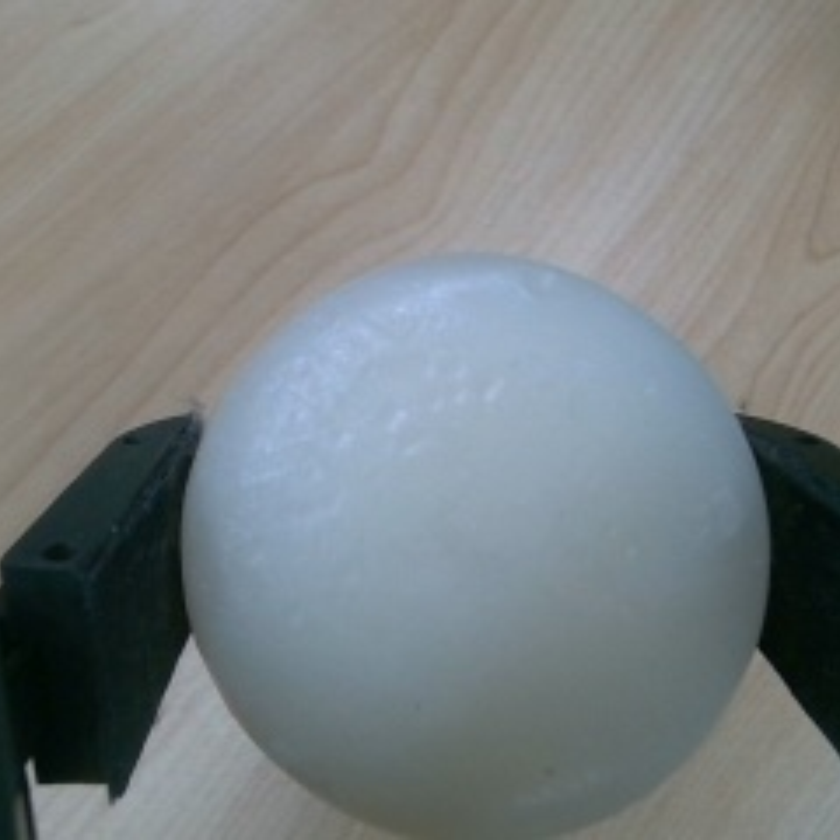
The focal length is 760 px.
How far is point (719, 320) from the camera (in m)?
0.203
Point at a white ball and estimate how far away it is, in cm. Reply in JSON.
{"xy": [477, 533], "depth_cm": 7.3}
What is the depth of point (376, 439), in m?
0.075
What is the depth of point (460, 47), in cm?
23.4
